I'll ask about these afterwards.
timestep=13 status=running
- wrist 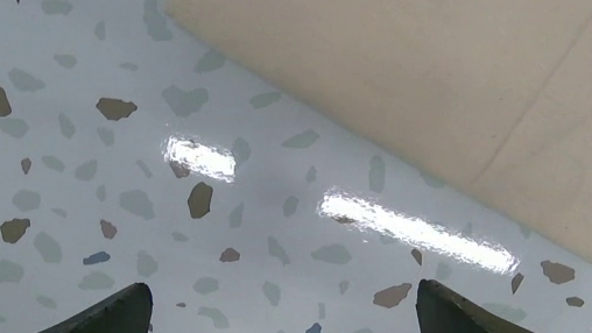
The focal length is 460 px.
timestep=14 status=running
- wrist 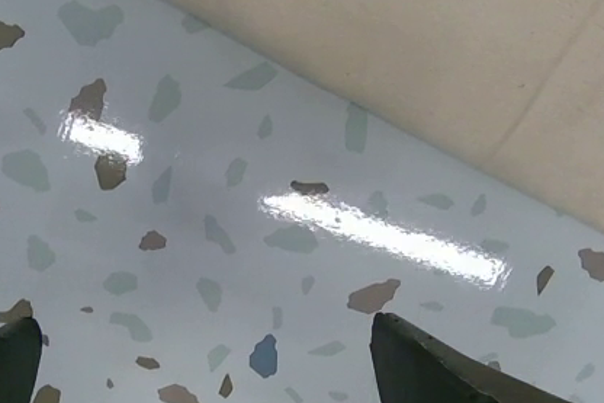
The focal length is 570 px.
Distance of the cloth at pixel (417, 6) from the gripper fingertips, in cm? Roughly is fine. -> 12 cm.
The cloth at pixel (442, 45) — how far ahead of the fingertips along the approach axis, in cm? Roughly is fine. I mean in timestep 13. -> 11 cm.
